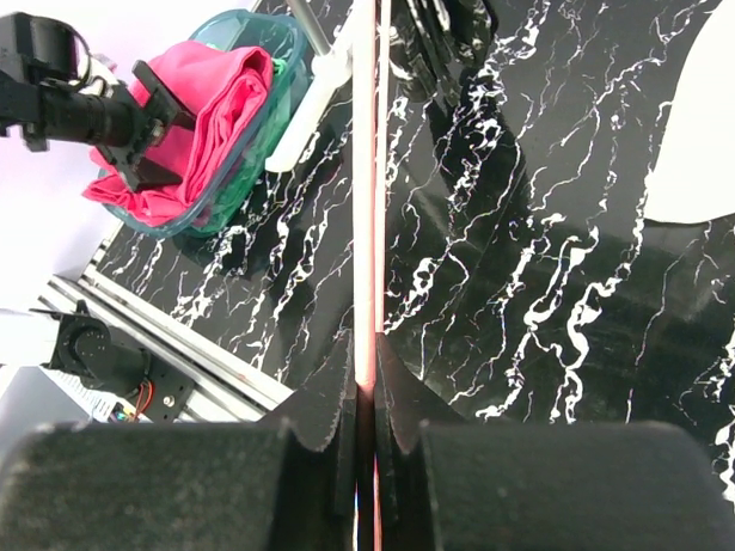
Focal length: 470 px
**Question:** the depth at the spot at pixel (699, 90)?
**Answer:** Roughly 472 millimeters

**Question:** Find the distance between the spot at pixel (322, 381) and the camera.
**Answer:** Roughly 100 millimeters

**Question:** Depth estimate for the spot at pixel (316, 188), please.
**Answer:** Roughly 637 millimeters

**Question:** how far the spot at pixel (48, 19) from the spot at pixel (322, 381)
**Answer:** Roughly 586 millimeters

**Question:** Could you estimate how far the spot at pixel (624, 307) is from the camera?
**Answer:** Roughly 430 millimeters

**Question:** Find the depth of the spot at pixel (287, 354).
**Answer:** Roughly 559 millimeters

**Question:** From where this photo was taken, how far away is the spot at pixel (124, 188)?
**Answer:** Roughly 653 millimeters

